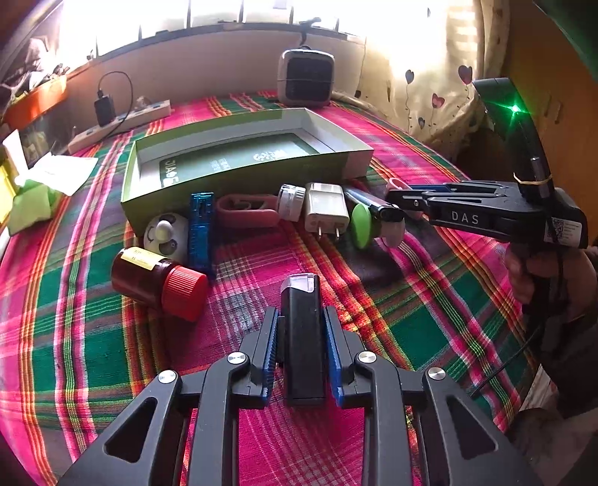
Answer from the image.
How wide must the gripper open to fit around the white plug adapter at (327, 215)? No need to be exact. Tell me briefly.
I'd say 0.03 meters.
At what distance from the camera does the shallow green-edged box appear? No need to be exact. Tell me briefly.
0.25 meters.
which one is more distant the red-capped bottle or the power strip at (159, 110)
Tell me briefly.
The power strip, by depth.
